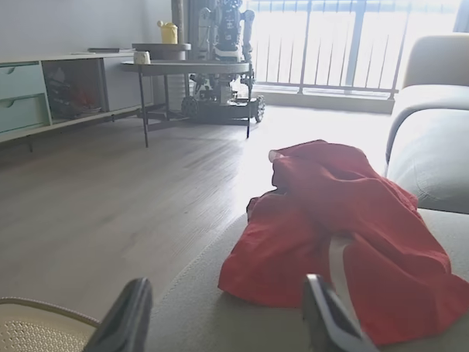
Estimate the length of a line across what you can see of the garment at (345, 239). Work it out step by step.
Real size: about 21.5 cm
Edges: (248, 206), (460, 278)
Size in pixels = sqrt((460 - 248)^2 + (278 - 206)^2) = 224 px
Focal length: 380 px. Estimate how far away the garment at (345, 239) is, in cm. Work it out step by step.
Distance = focal length * real size / size in pixels = 380 * 21.5 / 224 = 36.5 cm
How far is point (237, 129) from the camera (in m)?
2.702
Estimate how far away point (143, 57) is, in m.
2.150
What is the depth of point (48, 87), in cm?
227.3
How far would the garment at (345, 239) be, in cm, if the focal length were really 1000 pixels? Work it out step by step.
Distance = focal length * real size / size in pixels = 1000 * 21.5 / 224 = 96.0 cm
